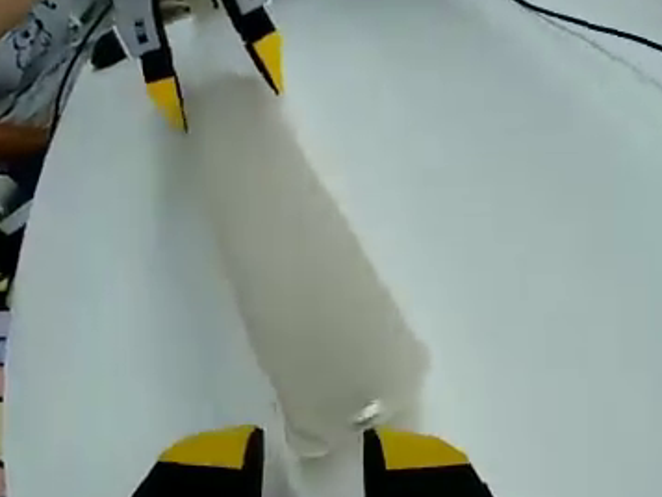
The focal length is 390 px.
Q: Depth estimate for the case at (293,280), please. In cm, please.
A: The depth is 18.7cm.
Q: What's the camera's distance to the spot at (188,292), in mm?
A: I'd estimate 191mm.
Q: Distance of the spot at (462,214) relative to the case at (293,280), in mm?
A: Roughly 95mm.
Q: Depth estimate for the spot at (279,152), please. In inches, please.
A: I'd say 9.6in.
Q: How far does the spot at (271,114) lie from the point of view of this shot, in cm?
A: 27.1cm, roughly.
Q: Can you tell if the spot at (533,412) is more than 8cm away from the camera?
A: Yes
